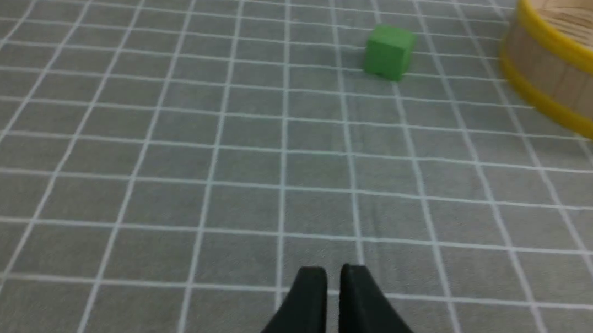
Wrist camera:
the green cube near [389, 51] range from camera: 41.0 centimeters
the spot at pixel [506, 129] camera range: 39.6 centimeters
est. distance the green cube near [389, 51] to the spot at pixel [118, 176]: 23.2 centimeters
